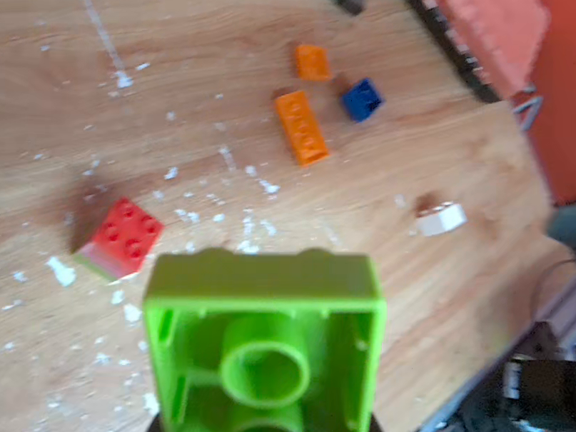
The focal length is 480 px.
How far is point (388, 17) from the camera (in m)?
0.588
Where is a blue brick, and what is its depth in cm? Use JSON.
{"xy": [363, 101], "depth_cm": 48.8}
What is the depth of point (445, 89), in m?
0.608
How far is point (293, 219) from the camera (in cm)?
42.3
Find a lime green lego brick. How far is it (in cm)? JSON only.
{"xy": [263, 327], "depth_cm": 6.6}
